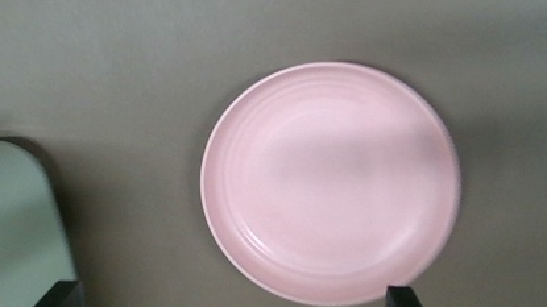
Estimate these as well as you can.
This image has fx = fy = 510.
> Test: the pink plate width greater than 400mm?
nope
